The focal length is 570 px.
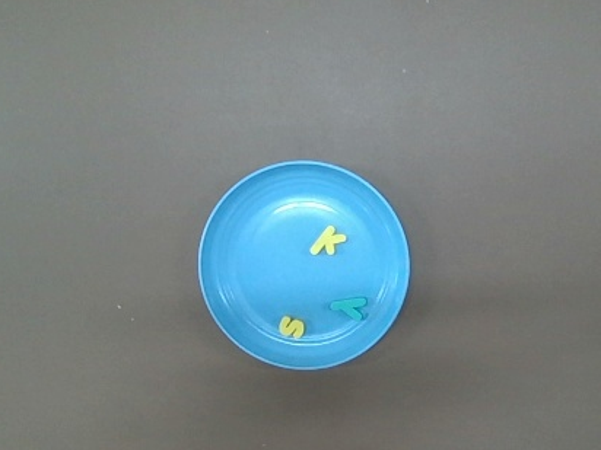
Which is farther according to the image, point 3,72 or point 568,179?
point 3,72

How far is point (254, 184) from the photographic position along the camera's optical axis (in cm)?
53.3

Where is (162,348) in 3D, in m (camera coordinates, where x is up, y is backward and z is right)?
(-0.125, -0.571, -0.138)

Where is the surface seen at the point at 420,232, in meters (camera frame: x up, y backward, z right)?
(-0.007, -0.538, 0.116)

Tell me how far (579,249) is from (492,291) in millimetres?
93

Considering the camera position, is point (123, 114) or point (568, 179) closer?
point (568, 179)

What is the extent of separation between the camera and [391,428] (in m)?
0.555

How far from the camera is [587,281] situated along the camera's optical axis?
1.728ft

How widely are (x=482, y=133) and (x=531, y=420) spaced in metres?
0.289

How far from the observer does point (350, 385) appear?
1.823ft

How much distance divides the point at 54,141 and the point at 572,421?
58.0 cm

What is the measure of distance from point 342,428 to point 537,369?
20.4 centimetres

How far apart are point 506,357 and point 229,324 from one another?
0.897 ft

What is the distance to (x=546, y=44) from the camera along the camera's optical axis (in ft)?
1.689

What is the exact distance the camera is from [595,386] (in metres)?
0.533

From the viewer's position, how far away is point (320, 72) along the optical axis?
53.6cm

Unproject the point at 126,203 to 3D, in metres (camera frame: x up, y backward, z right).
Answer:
(0.020, -0.562, -0.168)

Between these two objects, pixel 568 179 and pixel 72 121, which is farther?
pixel 72 121

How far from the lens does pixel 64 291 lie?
57.5cm

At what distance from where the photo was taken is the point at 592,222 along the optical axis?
522 millimetres

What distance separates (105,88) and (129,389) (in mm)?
298
